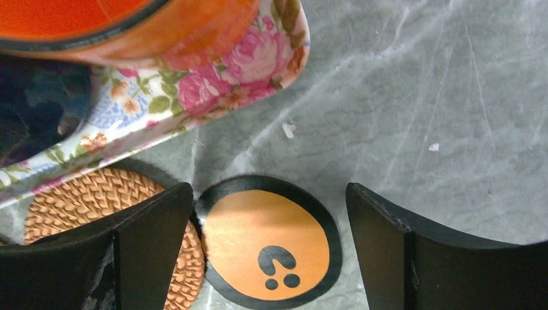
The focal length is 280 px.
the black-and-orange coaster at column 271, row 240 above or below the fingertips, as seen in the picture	below
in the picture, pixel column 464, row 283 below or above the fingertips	below
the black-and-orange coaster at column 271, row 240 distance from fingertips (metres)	0.033
